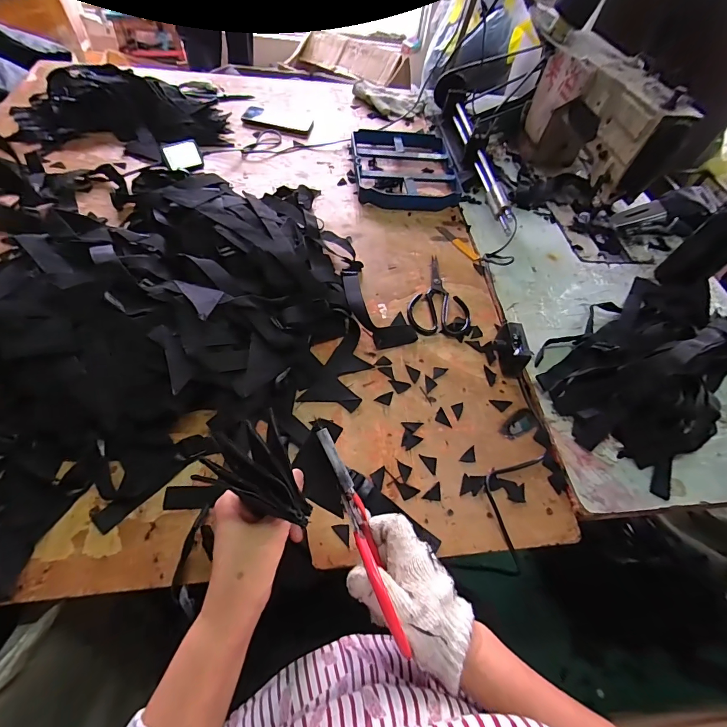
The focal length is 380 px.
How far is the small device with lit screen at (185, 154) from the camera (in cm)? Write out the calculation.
Opposite edges: (162, 155), (202, 155)
Actual size across the view ≈ 7.9 cm
Size in pixels = 202 - 162 = 40 px
Depth = focal length · actual size / size in pixels = 380 · 7.9 / 40 = 75.0 cm
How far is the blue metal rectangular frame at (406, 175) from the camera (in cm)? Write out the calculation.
Opposite edges: (354, 169), (457, 170)
Actual size across the view ≈ 22.6 cm
Size in pixels = √((457 - 354)² + (170 - 169)²) = 103 px
Depth = focal length · actual size / size in pixels = 380 · 22.6 / 103 = 83.4 cm
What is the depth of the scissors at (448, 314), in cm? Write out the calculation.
Opposite edges: (433, 255), (433, 335)
Actual size across the view ≈ 13.9 cm
Size in pixels = 335 - 255 = 80 px
Depth = focal length · actual size / size in pixels = 380 · 13.9 / 80 = 66.0 cm
